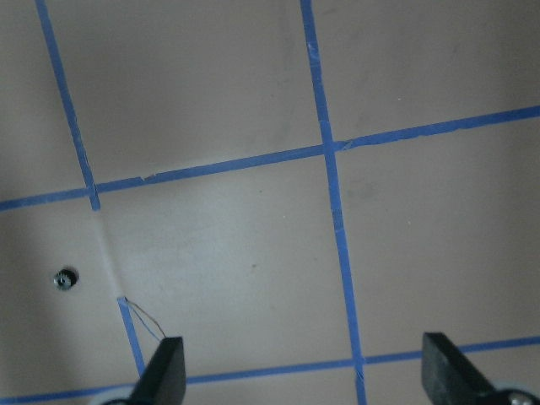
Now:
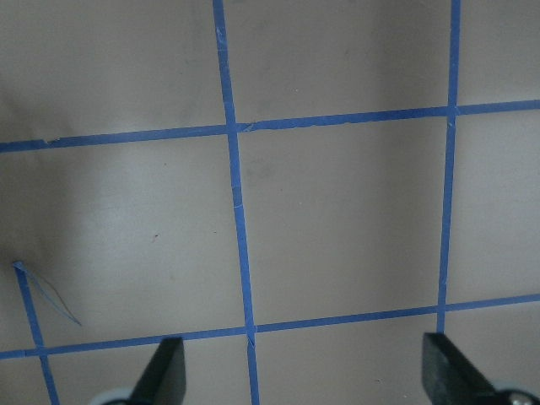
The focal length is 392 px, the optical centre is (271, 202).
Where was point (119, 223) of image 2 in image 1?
[217, 254]
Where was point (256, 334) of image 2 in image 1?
[364, 367]
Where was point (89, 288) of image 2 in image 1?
[190, 321]
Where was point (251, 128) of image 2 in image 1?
[349, 146]
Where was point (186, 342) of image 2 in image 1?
[289, 375]
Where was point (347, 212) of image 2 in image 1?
[463, 229]
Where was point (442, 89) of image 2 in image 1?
out of view
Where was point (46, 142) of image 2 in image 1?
[143, 178]
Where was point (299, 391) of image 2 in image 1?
out of view
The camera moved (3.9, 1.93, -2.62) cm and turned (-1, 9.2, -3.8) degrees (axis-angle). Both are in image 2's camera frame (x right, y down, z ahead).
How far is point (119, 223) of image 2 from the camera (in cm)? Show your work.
Match in image 1: (217, 254)
Lens distortion: small
Corrected for the turn = (217, 254) rotated by (1, -9.2, 3.8) degrees = (148, 243)
Parallax in x = 148 - 119 = 29 px
Pixels from centre = 148 - 271 = -123 px
Depth = (focal length * move right - pixels from centre * move ahead) / parallax = (392 * 3.9 - (-123) * (-2.62)) / 29 = (1528.8 - 322.26) / 29 = 1206.54 / 29 = 41.6 cm
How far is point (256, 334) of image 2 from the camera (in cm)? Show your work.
Match in image 1: (364, 367)
Lens distortion: small
Corrected for the turn = (364, 367) rotated by (1, -9.2, 3.8) degrees = (289, 359)
Parallax in x = 289 - 256 = 33 px
Pixels from centre = 289 - 271 = 18 px
Depth = (focal length * move right - pixels from centre * move ahead) / parallax = (392 * 3.9 - 18 * (-2.62)) / 33 = (1528.8 - (-47.16)) / 33 = 1575.96 / 33 = 47.8 cm
